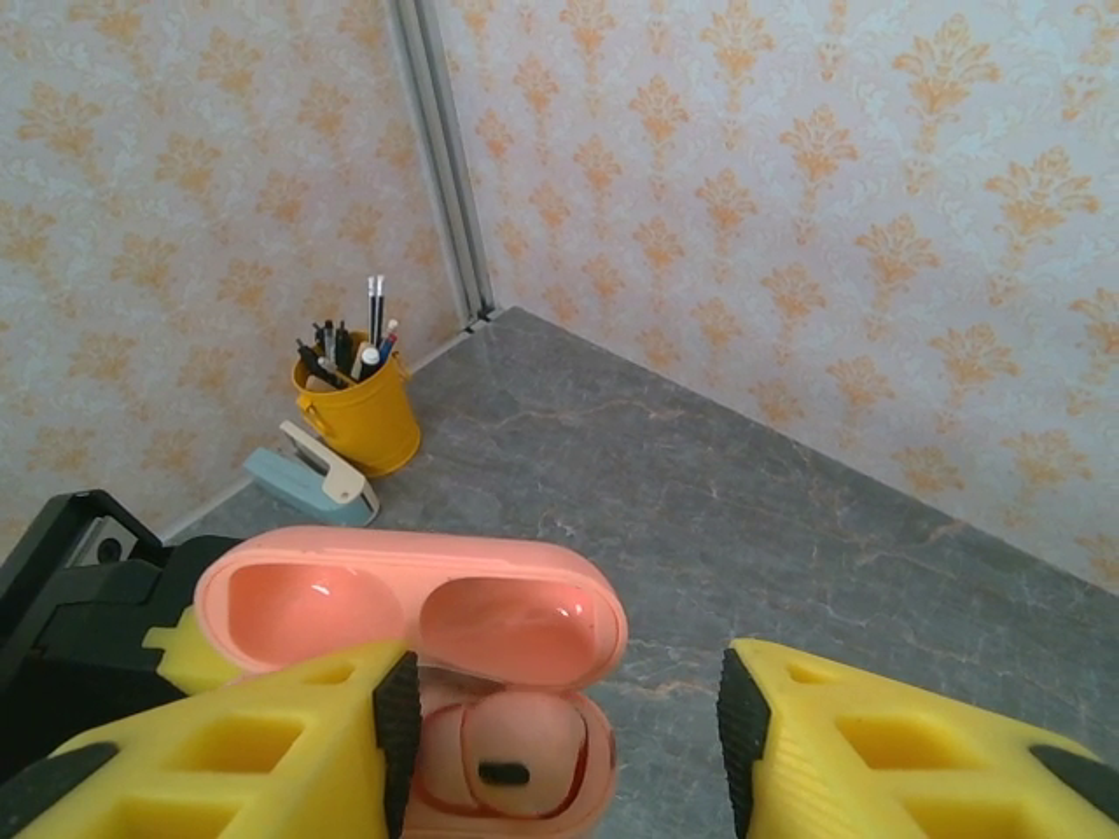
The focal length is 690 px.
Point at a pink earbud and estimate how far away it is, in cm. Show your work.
Pixel: (499, 755)
Edge pixels: (419, 749), (584, 757)
Apparent size = √((584 - 419)² + (757 - 749)²) = 165 px
True size ≈ 2.3 cm
Depth = focal length · true size / apparent size = 690 · 2.3 / 165 = 9.6 cm
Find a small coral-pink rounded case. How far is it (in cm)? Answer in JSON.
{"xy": [514, 612], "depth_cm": 10.1}
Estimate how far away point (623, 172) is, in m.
0.63
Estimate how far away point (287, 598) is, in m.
0.10
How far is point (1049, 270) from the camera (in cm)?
42.7
